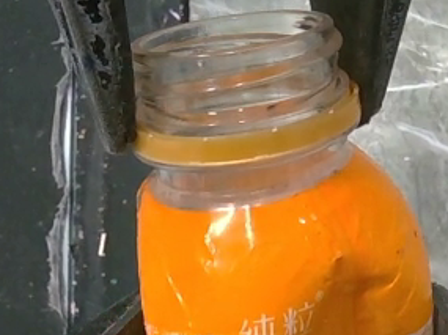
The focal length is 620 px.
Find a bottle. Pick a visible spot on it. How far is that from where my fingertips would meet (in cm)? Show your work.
Where the fingertips would meet: at (294, 300), depth ~ 14.9 cm
Bottle: at (285, 274), depth ~ 9.7 cm
Ahead = object depth - fingertip depth = 9.7 - 14.9 = -5.2 cm
Right of the fingertips ~ 0.0 cm
Down from the fingertips ~ -1.0 cm
Distance = sqrt(ahead**2 + right**2 + down**2) = sqrt((-5.2)**2 + 0.0**2 + (-1.0)**2) = 5.3 cm
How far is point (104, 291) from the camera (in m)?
0.310
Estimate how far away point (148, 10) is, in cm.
31.3
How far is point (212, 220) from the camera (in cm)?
9.8
